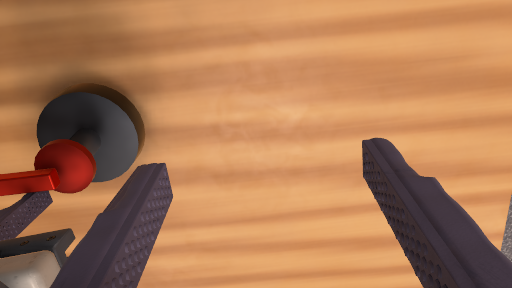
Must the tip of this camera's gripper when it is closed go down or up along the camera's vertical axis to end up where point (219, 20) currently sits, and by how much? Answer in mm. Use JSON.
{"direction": "up", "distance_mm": 126}

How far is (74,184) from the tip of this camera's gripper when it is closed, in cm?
23.0

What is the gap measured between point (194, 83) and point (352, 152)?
0.609 ft

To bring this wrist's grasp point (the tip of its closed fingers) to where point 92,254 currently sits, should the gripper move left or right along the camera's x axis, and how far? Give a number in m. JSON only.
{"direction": "left", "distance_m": 0.048}

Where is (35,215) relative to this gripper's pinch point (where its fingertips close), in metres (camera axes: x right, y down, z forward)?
(-0.176, 0.045, 0.144)

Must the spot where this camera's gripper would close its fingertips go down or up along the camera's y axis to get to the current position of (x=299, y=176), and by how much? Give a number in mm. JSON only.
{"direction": "down", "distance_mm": 26}

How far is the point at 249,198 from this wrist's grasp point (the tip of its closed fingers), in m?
0.29

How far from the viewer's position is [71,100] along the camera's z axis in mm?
369

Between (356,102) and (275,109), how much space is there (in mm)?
84

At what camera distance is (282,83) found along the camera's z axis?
1.318 feet

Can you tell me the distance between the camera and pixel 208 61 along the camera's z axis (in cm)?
38.9

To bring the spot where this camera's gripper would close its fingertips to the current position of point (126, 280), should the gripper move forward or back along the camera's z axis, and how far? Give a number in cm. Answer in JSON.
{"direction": "back", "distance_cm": 5.4}

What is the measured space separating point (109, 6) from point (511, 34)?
0.39m

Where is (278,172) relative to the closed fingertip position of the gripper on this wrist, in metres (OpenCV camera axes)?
(0.021, 0.021, 0.277)

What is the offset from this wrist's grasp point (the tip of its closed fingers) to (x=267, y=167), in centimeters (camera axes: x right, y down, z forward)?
(0.9, 1.5, 27.3)

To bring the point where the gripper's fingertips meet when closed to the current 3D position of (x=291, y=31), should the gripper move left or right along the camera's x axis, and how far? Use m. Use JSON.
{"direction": "right", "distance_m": 0.030}

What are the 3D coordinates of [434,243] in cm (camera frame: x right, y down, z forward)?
(4.3, 2.4, 9.7)

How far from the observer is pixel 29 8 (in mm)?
362

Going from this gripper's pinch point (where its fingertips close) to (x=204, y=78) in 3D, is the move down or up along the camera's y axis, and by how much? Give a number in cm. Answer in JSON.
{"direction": "up", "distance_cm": 7.6}

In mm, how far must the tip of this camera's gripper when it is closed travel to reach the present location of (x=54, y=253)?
118
